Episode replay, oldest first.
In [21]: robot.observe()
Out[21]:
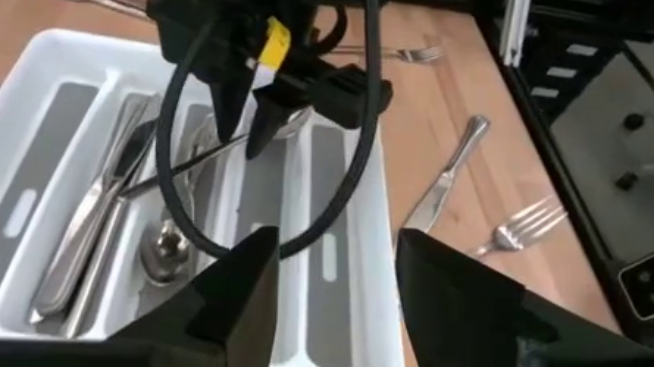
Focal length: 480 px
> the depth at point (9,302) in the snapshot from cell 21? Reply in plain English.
26.8 centimetres.
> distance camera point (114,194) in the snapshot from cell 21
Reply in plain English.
It's roughly 35.4 centimetres from the lens.
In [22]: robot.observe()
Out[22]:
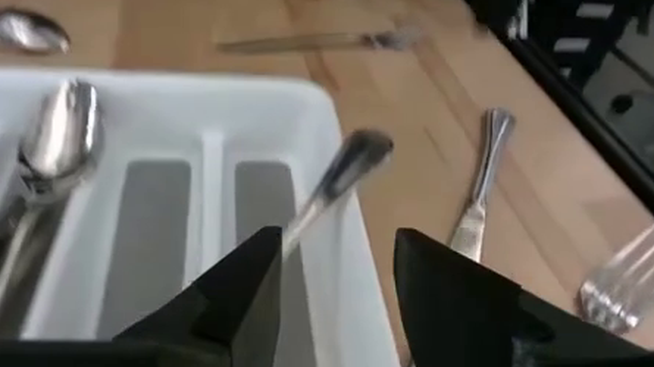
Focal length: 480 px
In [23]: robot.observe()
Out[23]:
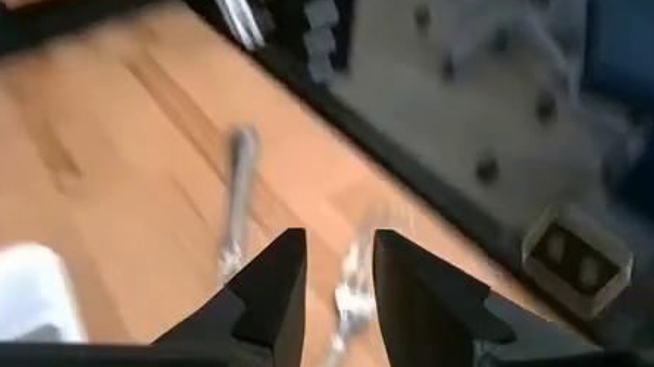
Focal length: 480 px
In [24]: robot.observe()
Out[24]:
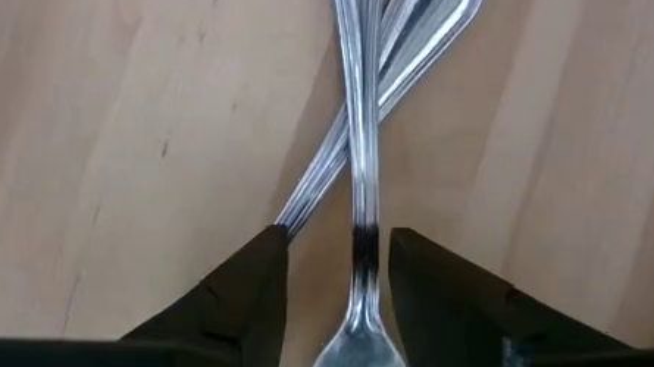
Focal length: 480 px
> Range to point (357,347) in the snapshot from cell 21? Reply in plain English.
About 33.9 centimetres from the camera.
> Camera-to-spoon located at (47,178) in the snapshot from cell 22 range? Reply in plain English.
Roughly 21.0 centimetres.
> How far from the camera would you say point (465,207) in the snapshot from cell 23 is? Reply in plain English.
About 30.9 centimetres from the camera.
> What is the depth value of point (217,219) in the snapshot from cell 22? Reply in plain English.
Close to 24.1 centimetres.
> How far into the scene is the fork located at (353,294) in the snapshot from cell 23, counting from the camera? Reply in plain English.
26.6 centimetres or so.
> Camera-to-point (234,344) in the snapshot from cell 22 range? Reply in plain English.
It's 6.1 centimetres away.
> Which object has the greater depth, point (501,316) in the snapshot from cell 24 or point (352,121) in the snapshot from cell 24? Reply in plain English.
It would be point (352,121) in the snapshot from cell 24.
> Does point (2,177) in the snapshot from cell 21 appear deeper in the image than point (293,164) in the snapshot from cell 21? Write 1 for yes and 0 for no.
0
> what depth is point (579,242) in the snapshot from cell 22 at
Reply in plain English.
Looks like 28.2 centimetres.
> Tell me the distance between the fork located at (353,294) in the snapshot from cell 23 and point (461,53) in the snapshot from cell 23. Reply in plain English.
It's about 164.0 centimetres.
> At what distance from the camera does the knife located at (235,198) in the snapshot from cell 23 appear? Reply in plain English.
Looks like 30.5 centimetres.
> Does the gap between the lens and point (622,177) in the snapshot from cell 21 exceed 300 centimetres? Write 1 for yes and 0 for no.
0
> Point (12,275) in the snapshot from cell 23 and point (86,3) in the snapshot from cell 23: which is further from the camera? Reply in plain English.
point (86,3) in the snapshot from cell 23
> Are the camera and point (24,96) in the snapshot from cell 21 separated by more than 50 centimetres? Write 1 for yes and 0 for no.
0
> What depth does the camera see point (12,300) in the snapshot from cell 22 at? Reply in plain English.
The depth is 19.2 centimetres.
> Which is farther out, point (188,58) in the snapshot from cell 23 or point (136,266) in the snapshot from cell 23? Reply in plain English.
I'd go with point (188,58) in the snapshot from cell 23.
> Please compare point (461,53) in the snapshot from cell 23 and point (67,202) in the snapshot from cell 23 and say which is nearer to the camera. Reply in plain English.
Pretty sure it's point (67,202) in the snapshot from cell 23.
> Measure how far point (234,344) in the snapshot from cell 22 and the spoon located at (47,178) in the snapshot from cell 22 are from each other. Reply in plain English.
About 19.3 centimetres.
